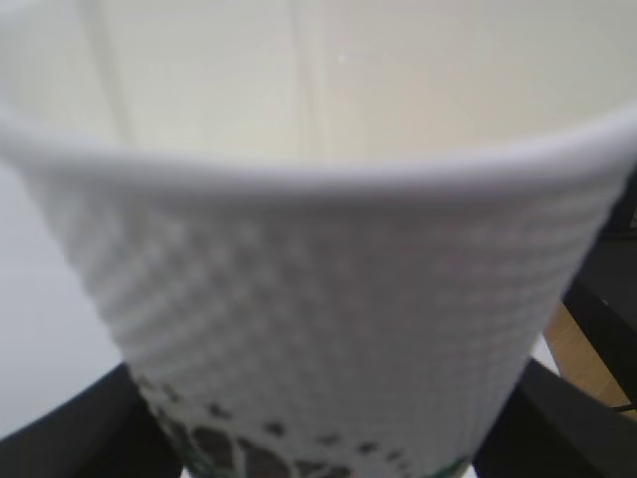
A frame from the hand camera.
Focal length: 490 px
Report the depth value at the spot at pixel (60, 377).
28.8cm.

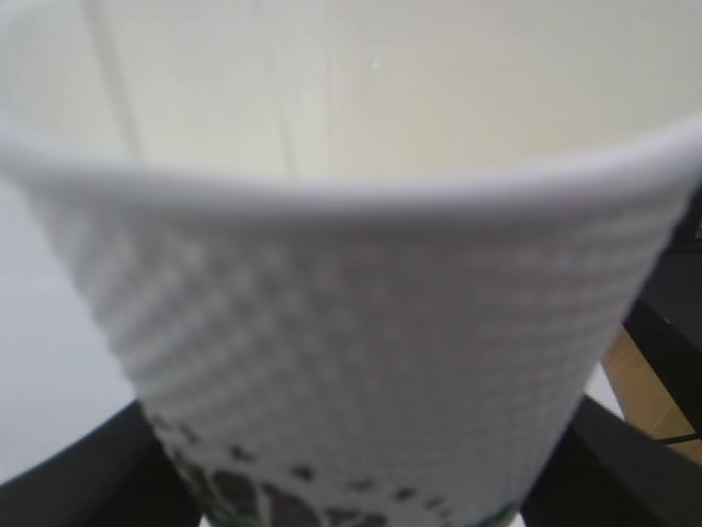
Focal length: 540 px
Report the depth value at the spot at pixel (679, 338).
31.9cm.

